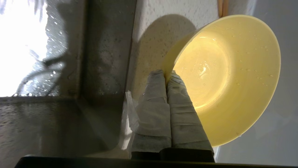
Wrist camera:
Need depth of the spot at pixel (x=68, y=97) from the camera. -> roughly 35.8cm
